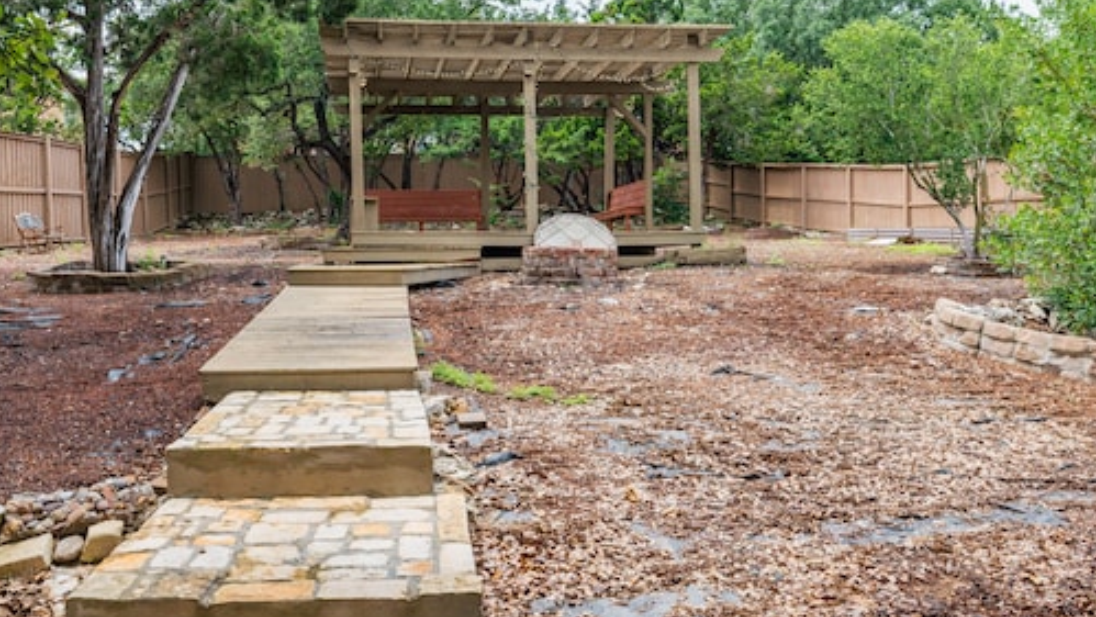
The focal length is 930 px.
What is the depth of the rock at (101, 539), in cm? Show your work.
Endpoints: (83, 541), (122, 540)
Actual span ≈ 13.4 cm
Apparent span = sqrt((122 - 83)^2 + (541 - 540)^2) = 39 px
Depth = focal length * actual span / apparent span = 930 * 13.4 / 39 = 319.5 cm
